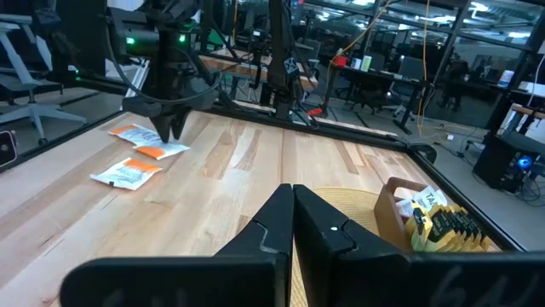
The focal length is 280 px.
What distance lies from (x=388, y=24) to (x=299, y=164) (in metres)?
3.514

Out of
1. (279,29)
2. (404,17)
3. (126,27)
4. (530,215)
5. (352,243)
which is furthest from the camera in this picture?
(404,17)

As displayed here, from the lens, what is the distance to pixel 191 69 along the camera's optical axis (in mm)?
446

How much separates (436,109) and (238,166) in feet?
13.058

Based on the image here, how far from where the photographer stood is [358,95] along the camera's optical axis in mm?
3570

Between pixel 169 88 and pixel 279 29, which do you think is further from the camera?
pixel 279 29

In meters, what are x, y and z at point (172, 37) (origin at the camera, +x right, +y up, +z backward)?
(-0.149, 0.174, -0.416)

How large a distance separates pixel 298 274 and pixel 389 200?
18.5cm

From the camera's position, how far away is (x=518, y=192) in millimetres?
2617

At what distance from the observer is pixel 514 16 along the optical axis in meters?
3.210

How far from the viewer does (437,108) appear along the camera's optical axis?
12.111ft

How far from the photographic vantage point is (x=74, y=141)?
46.1 centimetres

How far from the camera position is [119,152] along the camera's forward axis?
17.92 inches

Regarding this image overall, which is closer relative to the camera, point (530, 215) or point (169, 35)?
point (169, 35)

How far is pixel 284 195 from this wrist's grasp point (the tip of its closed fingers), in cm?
1.8

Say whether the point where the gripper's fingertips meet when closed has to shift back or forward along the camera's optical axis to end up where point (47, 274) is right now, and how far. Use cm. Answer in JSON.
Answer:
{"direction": "forward", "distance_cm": 13.4}

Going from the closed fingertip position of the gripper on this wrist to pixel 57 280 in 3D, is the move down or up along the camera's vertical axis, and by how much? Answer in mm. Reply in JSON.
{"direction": "down", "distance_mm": 94}

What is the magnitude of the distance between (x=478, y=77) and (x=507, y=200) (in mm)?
1785

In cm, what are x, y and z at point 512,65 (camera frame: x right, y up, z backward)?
(285.7, 102.8, -323.9)

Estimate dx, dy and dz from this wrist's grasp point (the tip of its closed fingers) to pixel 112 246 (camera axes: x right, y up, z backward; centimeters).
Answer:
(-17.5, -7.9, -17.4)

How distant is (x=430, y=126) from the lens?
376.1 cm

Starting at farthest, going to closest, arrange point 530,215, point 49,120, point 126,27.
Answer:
point 530,215 → point 49,120 → point 126,27

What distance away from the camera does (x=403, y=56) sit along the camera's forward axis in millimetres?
3402

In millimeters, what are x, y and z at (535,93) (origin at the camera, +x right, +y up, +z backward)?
(2782, 618, -2883)

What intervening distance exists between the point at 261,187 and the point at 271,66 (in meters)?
0.367

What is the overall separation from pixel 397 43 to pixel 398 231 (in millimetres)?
3654

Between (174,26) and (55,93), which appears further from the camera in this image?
(55,93)
